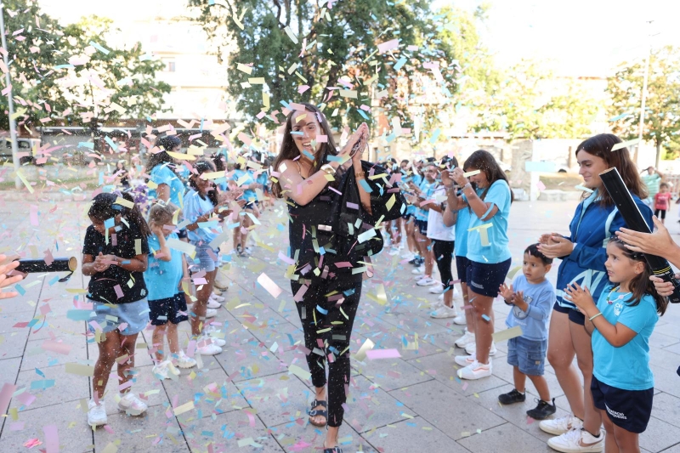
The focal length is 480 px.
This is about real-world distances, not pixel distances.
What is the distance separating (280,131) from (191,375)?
190cm

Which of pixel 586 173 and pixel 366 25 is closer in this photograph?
pixel 586 173

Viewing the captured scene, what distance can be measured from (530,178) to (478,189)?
53.4ft

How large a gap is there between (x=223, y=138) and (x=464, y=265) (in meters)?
2.43

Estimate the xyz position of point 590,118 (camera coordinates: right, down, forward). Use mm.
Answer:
(16970, -7318, 32656)

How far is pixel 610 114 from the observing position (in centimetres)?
2866

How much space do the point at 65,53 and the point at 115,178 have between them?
11.2 m

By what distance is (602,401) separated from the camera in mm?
2410

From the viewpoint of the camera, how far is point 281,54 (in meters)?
9.62

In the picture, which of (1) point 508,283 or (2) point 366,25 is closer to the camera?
(1) point 508,283

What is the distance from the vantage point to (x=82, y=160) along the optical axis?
11664 millimetres

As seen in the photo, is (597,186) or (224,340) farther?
(224,340)

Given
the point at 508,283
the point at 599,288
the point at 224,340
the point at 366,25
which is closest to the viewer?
the point at 599,288

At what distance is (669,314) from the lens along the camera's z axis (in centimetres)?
539

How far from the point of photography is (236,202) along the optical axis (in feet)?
13.5

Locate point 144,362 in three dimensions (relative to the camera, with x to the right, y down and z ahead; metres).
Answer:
(-1.62, 1.12, 3.97)

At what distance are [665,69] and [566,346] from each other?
2736 centimetres

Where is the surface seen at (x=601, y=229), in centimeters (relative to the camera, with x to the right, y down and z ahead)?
(140, 2, 258)

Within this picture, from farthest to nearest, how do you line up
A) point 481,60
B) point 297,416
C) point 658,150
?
point 658,150, point 481,60, point 297,416

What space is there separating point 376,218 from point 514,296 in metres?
1.07

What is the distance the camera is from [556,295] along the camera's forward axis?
9.68 feet

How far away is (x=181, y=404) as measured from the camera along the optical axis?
3.29m

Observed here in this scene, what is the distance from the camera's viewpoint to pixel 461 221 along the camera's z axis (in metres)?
4.53
